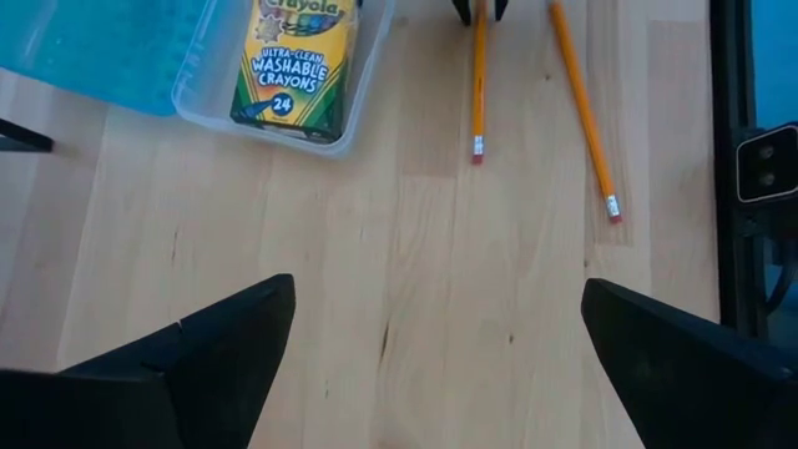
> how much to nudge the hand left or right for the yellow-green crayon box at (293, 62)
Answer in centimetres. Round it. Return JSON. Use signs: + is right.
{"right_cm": -9}
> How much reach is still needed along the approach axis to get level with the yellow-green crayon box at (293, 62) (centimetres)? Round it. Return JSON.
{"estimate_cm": 20}
